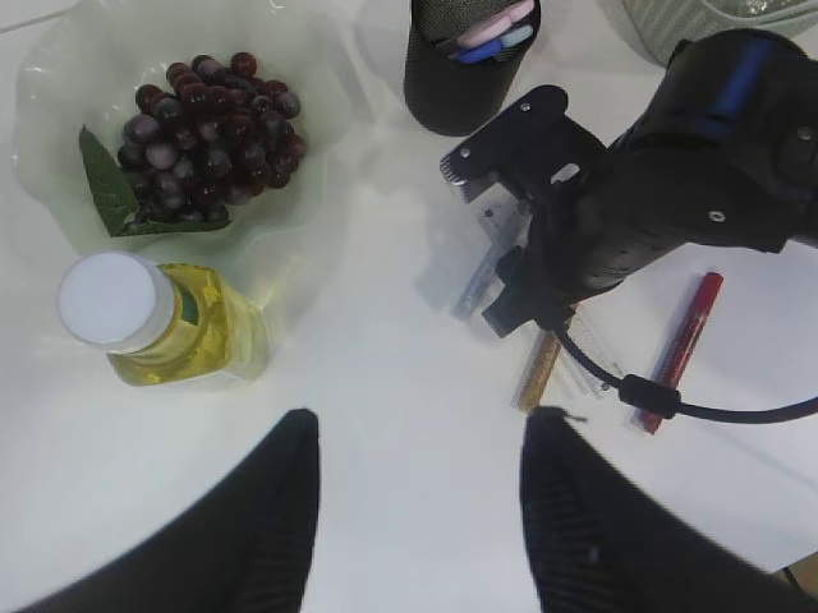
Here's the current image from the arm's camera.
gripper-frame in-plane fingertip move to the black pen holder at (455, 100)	27mm right; 36mm up
